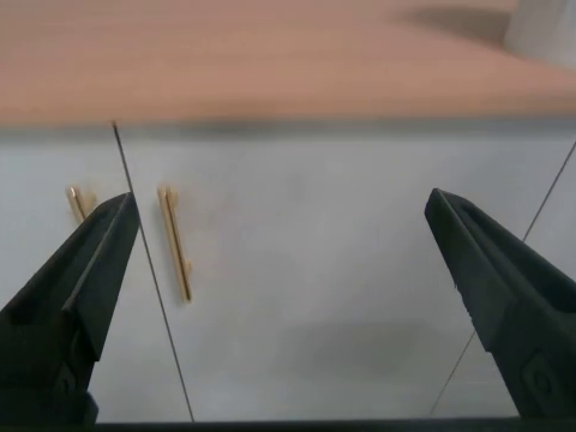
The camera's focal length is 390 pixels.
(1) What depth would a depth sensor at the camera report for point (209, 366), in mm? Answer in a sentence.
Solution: Point (209, 366) is at a depth of 506 mm.
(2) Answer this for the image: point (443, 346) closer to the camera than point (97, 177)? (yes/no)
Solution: No.
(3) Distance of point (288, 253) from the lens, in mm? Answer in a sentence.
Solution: Point (288, 253) appears at a camera distance of 379 mm.
